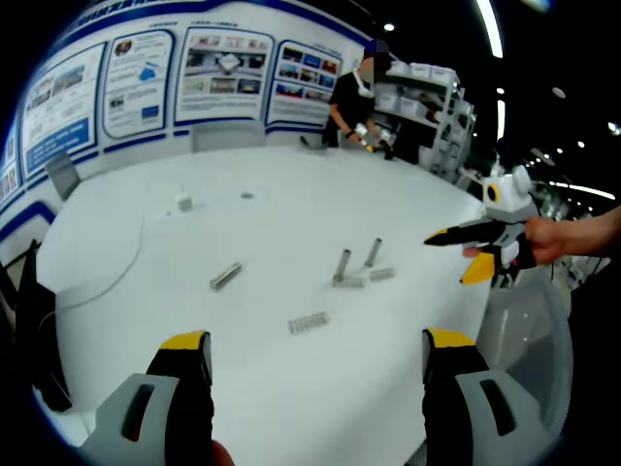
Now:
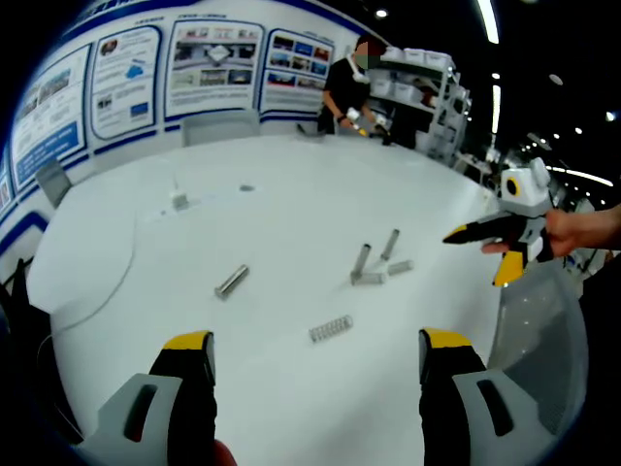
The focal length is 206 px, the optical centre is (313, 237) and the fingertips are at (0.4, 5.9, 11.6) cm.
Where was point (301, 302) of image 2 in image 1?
[285, 298]
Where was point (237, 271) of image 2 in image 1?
[231, 267]
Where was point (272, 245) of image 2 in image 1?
[265, 247]
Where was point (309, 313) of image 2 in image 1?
[291, 307]
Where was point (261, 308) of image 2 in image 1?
[249, 300]
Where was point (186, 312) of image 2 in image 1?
[183, 301]
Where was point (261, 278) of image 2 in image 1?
[253, 275]
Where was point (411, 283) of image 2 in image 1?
[392, 289]
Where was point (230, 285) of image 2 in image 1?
[224, 279]
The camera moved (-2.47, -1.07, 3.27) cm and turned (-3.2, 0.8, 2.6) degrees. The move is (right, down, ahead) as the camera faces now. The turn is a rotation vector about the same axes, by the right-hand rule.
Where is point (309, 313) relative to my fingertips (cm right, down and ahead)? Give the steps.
Match in image 1: (291, 307)
Lens distortion: small
With the camera's turn undone = (291, 307) rotated by (3.2, -0.8, -2.6) degrees = (291, 295)
Parallax in x = 291 - 309 = -18 px
Pixels from centre = 291 - 313 = -22 px
Depth = (focal length * move right - pixels from centre * move ahead) / parallax = (206 * (-2.47) - (-22) * 3.27) / (-18) = (-508.82 - (-71.94)) / (-18) = -436.88 / (-18) = 24.3 cm
Right of the camera: about -0.6 cm
Down from the camera: about 9.3 cm
Offset = (right, down, depth) - fingertips = (-0.6, 9.3, 24.3) - (0.4, 5.9, 11.6) = (-1.0, 3.4, 12.7) cm
Would the fingertips close on that exact spot? no
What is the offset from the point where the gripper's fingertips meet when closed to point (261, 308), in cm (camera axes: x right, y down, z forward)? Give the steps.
Match in image 1: (249, 300)
Lens distortion: small
With the camera's turn undone = (249, 300) rotated by (3.2, -0.8, -2.6) degrees = (250, 291)
Parallax in y = 291 - 308 = -17 px
Pixels from centre = 291 - 237 = 54 px
Depth = (focal length * move down - pixels from centre * move ahead) / parallax = (206 * (-1.07) - 54 * 3.27) / (-17) = (-220.42 - 176.58) / (-17) = -397 / (-17) = 23.4 cm
Right of the camera: about -6.3 cm
Down from the camera: about 8.5 cm
Offset = (right, down, depth) - fingertips = (-6.3, 8.5, 23.4) - (0.4, 5.9, 11.6) = (-6.7, 2.6, 11.8) cm
Would the fingertips close on that exact spot? no
